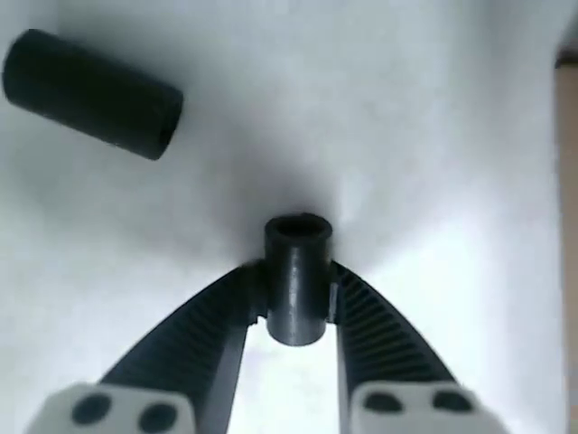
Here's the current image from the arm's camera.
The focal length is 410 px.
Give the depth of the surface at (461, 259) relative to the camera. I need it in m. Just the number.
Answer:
0.12
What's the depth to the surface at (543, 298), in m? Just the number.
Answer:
0.12
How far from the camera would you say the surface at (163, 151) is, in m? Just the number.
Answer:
0.09
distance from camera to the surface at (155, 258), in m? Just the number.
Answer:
0.12
